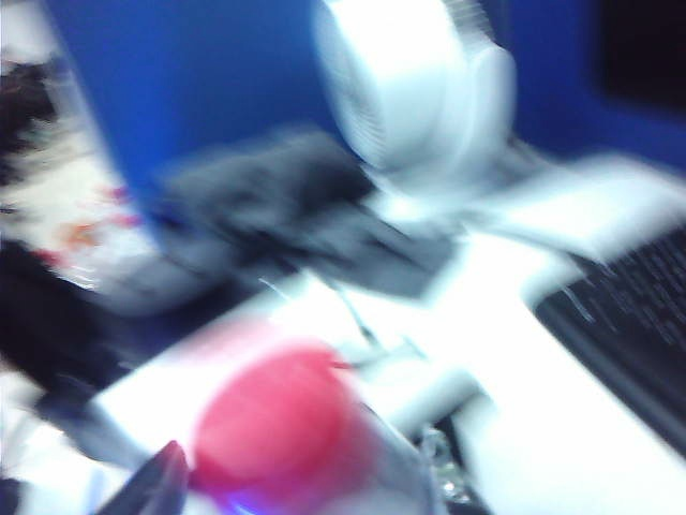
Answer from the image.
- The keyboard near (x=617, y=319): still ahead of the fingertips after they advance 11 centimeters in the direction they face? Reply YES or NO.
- YES.
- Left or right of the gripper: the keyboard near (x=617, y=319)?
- Right.
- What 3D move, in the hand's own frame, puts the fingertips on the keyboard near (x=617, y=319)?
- Right: 19.0 centimeters, then down: 13.2 centimeters, then forward: 20.7 centimeters.
